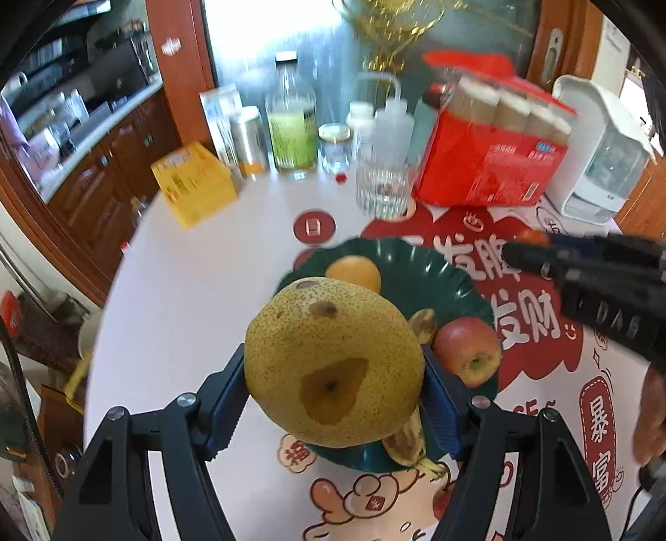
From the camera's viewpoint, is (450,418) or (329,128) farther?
(329,128)

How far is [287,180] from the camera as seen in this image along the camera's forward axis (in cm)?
40.7

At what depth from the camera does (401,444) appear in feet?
0.548

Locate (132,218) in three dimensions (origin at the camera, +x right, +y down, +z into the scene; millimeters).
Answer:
(-1078, -291, 1105)

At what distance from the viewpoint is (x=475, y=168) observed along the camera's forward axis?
0.302 m

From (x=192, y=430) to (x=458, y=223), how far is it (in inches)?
15.54

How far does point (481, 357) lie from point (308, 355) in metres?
0.179

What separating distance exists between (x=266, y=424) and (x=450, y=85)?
416 millimetres

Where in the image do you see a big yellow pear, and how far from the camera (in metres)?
[332, 363], 0.081 metres

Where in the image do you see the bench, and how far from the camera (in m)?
(182, 299), 0.284 m

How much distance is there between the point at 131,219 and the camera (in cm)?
110.0

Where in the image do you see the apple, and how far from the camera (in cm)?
(469, 350), 19.1 cm

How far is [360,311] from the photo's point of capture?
8.7 centimetres

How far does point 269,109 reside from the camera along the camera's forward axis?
0.316 metres

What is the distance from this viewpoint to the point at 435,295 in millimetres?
278

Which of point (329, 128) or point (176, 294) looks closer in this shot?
point (176, 294)

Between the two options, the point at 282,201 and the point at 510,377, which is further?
the point at 282,201

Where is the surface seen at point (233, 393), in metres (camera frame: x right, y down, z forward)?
(-0.036, 0.043, 0.082)

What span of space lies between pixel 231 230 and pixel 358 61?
0.360 m

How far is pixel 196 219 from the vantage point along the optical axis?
1.143ft
